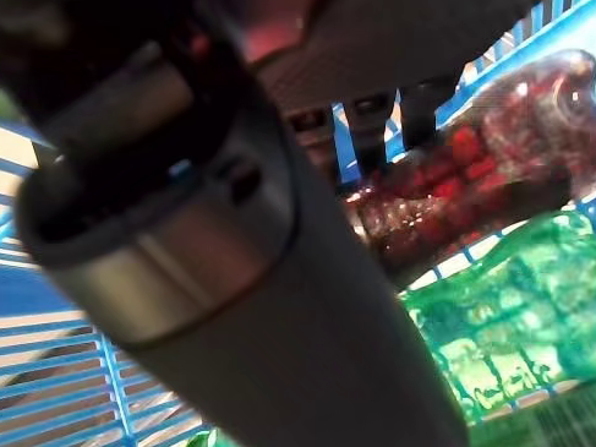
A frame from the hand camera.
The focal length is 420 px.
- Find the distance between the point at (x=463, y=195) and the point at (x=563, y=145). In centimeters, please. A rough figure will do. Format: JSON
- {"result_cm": 3}
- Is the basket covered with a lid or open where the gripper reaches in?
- The basket is open, with no lid on it.
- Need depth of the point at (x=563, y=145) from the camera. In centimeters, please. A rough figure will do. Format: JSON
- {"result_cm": 13}
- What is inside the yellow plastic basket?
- The basket is blue, not yellow.
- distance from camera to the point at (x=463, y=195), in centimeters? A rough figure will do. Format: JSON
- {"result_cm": 13}
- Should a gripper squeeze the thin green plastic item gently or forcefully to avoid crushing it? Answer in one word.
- Gently
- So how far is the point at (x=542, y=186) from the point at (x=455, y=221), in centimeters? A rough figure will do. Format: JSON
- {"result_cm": 3}
